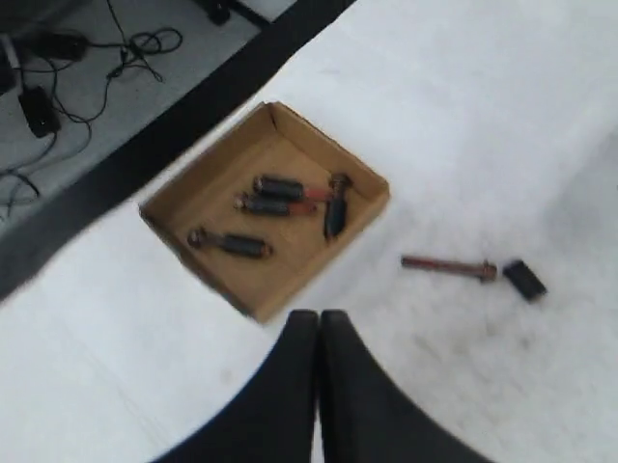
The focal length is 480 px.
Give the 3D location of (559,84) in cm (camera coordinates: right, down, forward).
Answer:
(26.2, -13.3, 50.6)

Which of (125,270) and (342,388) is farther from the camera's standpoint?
(125,270)

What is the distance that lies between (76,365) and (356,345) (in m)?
0.409

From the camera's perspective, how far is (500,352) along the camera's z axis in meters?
0.394

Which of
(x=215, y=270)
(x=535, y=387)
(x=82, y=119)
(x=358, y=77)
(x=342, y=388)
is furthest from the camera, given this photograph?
(x=82, y=119)

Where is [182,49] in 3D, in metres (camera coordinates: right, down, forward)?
(-0.436, -0.550, 1.634)

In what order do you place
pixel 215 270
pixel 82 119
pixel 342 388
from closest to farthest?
pixel 342 388, pixel 215 270, pixel 82 119

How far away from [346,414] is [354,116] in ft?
1.531

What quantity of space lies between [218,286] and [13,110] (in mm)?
1515

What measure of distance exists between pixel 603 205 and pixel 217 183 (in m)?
0.369

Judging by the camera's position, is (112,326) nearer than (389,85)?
Yes

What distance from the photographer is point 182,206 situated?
0.488m

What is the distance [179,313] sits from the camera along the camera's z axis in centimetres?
43.7

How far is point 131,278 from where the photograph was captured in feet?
1.499

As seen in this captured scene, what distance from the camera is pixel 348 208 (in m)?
0.463

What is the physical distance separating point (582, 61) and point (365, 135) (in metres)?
0.246

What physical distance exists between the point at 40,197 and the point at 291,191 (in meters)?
1.234

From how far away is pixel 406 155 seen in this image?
1.604 feet

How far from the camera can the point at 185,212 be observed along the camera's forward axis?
48.4cm

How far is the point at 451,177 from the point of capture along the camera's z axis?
471mm

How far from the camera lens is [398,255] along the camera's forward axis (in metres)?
0.442

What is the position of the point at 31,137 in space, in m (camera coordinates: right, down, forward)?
(-0.886, -0.234, 1.533)

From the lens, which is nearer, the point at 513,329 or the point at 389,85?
the point at 513,329
